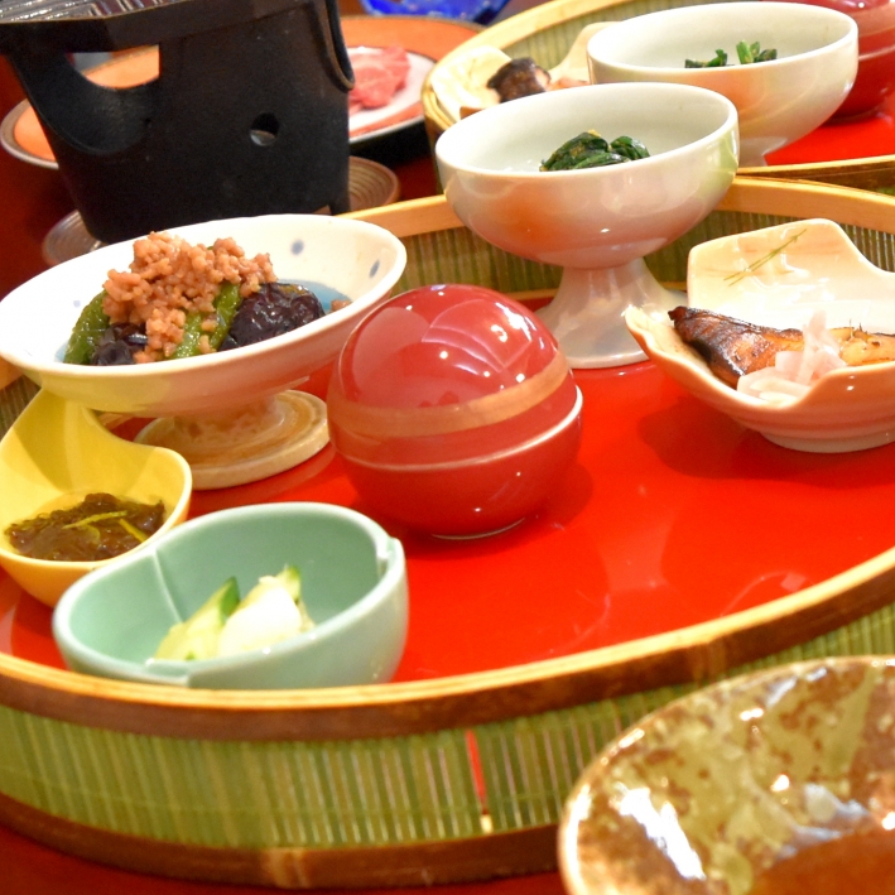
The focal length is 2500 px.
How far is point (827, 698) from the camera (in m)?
0.584
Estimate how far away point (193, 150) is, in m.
0.932
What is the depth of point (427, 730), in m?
0.600
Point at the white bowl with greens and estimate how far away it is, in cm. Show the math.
Position in the image: (222, 370)
Opposite edges: (9, 360), (402, 273)
Apparent size = sqrt((402 - 9)^2 + (360 - 273)^2) = 403 px
True size ≈ 12.9 cm
Distance from the camera = focal length * true size / apparent size = 2500 * 12.9 / 403 = 80.0 cm
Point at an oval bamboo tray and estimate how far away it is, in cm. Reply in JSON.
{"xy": [423, 734], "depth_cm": 60.0}
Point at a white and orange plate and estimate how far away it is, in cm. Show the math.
Position in the image: (360, 35)
Opposite edges: (1, 123), (476, 30)
Apparent size = sqrt((476 - 1)^2 + (123 - 30)^2) = 484 px
True size ≈ 24.1 cm
Distance from the camera = focal length * true size / apparent size = 2500 * 24.1 / 484 = 124.5 cm
